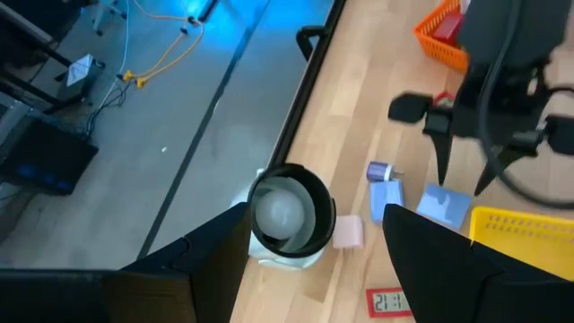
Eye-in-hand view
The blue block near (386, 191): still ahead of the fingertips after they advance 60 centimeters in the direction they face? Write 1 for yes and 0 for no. 0
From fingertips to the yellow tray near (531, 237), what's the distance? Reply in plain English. The distance separating the yellow tray near (531, 237) from the fingertips is 37 centimeters.
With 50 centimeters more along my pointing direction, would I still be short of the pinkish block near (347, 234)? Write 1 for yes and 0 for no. 0
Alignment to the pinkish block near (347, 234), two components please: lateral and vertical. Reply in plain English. Depth aside, aligning with the pinkish block near (347, 234) needs a move of 7 centimeters right and 18 centimeters down.
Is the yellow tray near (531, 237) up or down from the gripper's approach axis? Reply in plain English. For pointing at the yellow tray near (531, 237), the required vertical shift in the end effector's frame is down.
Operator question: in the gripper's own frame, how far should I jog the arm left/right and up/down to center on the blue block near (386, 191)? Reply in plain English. The in-plane displacement from the gripper axis to the blue block near (386, 191) amounts to 13 centimeters right and 12 centimeters down.
